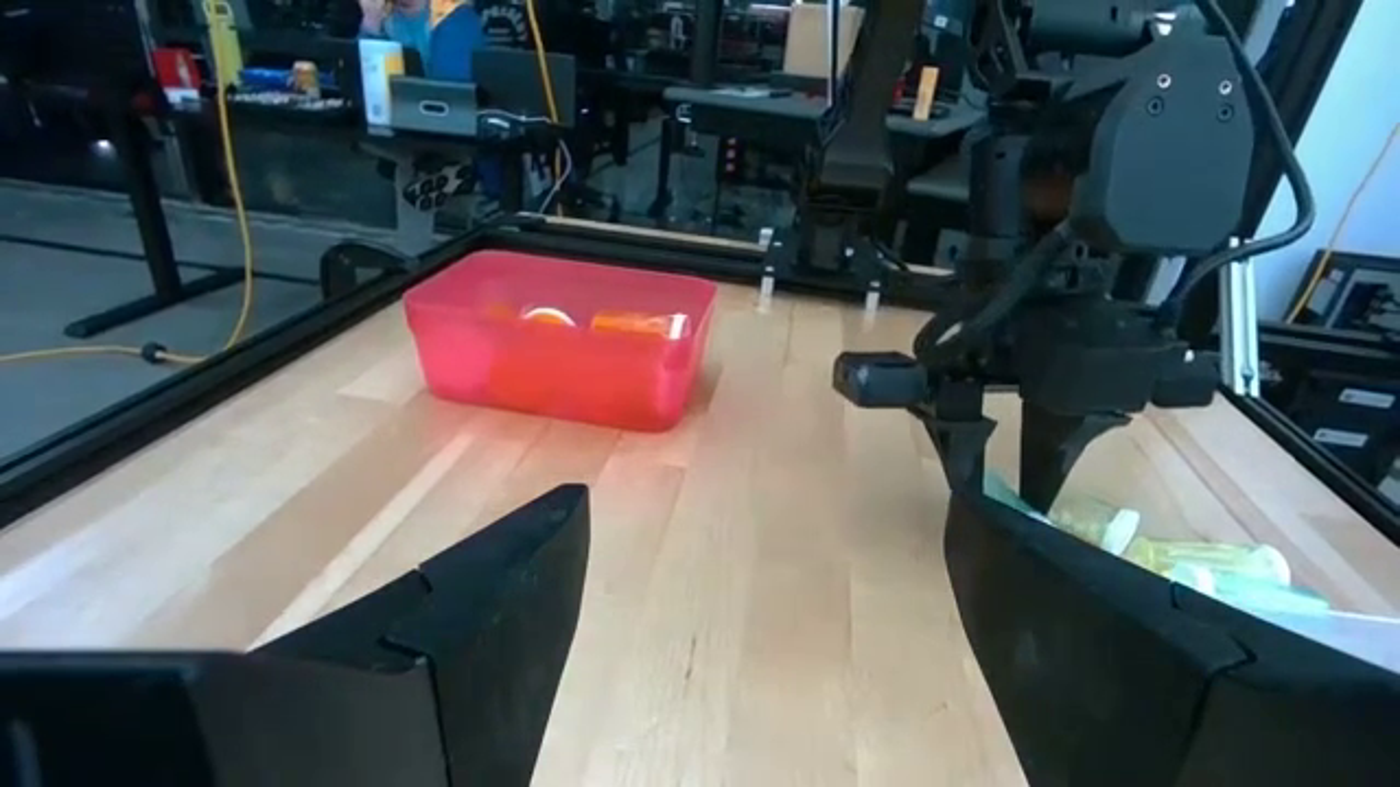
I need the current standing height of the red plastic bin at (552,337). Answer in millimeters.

67 millimeters

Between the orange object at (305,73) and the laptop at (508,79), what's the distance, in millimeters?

548 millimeters

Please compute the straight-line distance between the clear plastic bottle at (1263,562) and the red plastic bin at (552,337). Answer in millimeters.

390 millimeters

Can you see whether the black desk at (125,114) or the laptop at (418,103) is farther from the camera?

the black desk

